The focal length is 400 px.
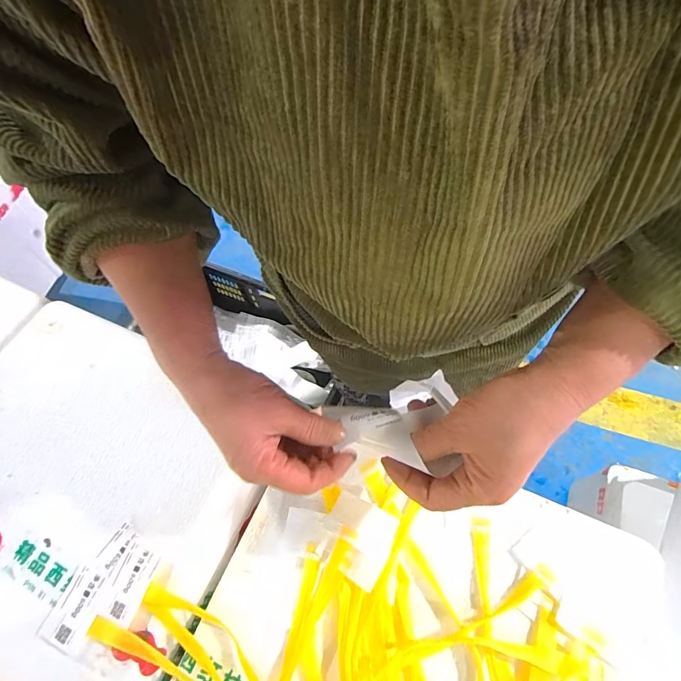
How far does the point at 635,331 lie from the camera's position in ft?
0.777

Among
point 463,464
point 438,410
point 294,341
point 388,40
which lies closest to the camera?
point 388,40

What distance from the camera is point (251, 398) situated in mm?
281

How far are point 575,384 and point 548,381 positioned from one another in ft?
0.050

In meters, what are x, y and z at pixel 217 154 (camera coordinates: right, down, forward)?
(-0.061, -0.093, 0.203)

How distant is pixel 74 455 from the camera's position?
42.5cm

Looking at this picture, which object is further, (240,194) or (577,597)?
(577,597)

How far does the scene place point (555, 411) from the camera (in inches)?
9.68

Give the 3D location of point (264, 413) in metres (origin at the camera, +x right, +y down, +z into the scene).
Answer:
(-0.053, 0.051, 0.282)

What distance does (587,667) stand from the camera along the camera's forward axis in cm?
31.2

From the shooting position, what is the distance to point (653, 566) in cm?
34.9

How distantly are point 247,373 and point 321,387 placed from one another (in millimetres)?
881

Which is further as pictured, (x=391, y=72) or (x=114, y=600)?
(x=114, y=600)

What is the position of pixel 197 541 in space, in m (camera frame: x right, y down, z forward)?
(-0.135, 0.190, 0.377)

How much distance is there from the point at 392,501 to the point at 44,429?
0.379m

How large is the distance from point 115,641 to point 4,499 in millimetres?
190

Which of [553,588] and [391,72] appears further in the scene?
[553,588]

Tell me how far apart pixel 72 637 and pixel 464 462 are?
36.6cm

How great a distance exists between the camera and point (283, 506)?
1.275ft

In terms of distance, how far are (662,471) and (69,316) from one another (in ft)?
4.372

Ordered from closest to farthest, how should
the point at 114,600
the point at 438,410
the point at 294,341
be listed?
the point at 438,410 < the point at 114,600 < the point at 294,341

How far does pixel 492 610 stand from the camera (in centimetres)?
33.5

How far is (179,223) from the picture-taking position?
300 millimetres
